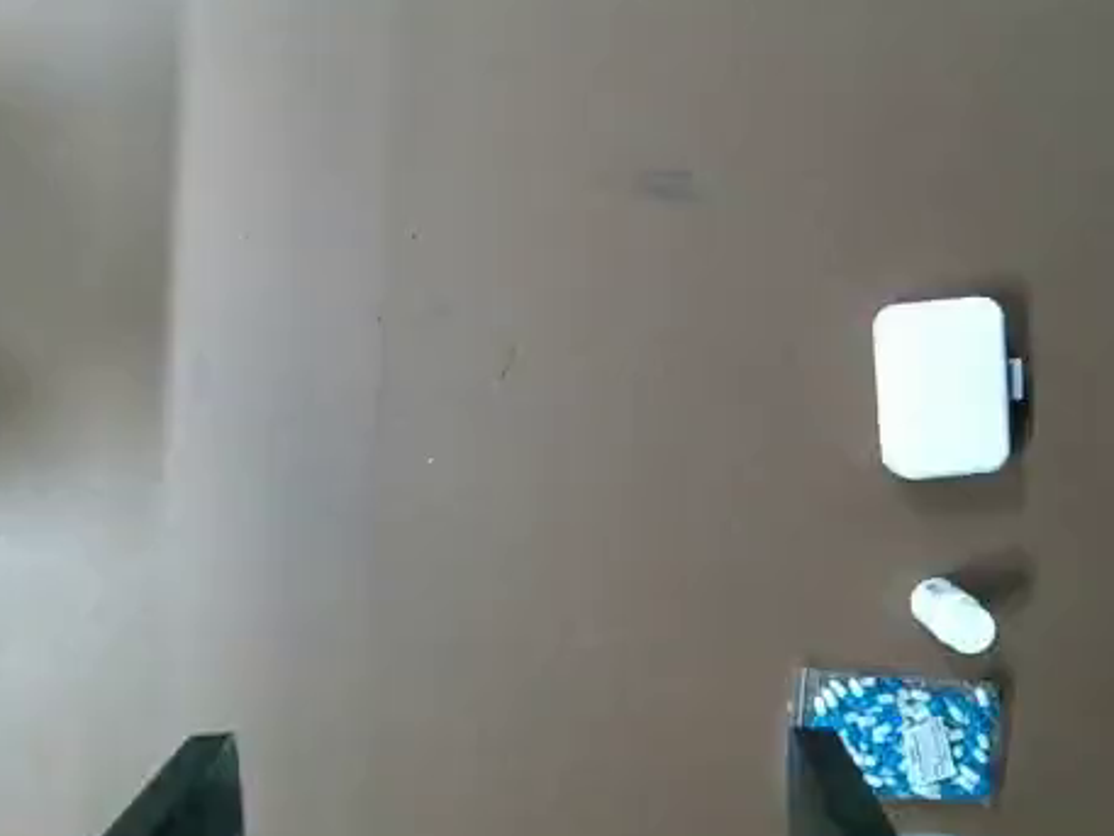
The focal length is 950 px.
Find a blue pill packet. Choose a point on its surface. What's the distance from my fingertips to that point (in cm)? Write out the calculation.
Where the fingertips would meet: pixel (521, 739), depth: about 15.6 cm
Blue pill packet: pixel (925, 739), depth: about 62.3 cm
Ahead = object depth - fingertip depth = 62.3 - 15.6 = 46.7 cm
Right of the fingertips: about 24.1 cm
Down from the fingertips: about 16.5 cm
Straight-line distance = sqrt(ahead^2 + right^2 + down^2) = sqrt(46.7^2 + 24.1^2 + 16.5^2) = 55.1 cm
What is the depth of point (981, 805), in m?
0.640
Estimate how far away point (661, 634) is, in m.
0.622
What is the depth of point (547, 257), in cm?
59.2
